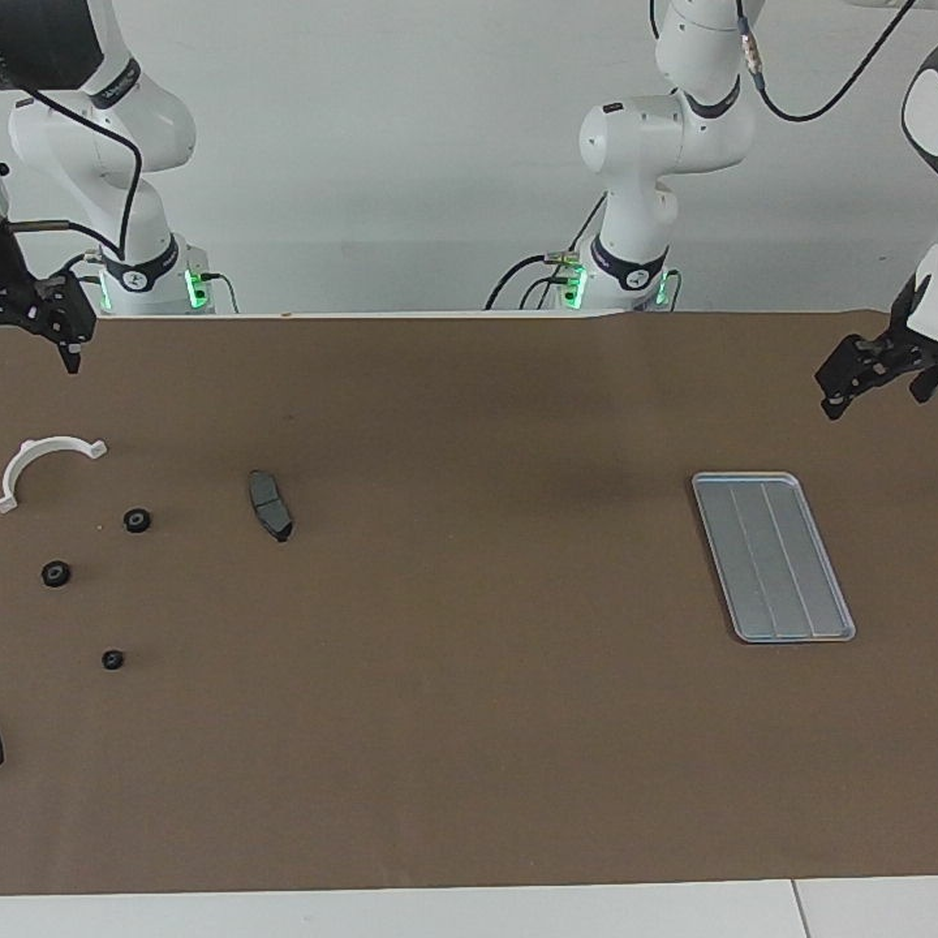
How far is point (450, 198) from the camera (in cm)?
182.9
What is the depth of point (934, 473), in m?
1.09
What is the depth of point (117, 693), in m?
0.89
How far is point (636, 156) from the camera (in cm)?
112.9
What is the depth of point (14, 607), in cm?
94.4
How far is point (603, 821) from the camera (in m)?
0.82
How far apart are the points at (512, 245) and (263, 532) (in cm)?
120.7
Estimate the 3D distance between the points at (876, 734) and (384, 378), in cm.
74.9
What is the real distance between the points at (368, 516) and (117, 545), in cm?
31.4
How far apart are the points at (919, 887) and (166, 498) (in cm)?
93.4
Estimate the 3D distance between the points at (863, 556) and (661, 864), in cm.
48.3
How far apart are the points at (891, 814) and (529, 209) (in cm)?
142.2
